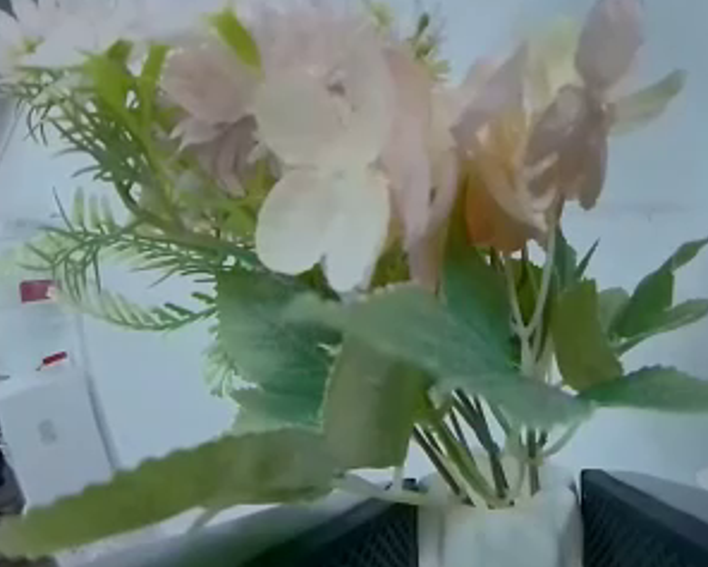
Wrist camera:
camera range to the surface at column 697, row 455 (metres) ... 0.22
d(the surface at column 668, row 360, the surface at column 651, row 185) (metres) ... 0.17
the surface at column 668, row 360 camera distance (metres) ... 0.25
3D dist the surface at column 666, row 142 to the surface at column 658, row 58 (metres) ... 0.09
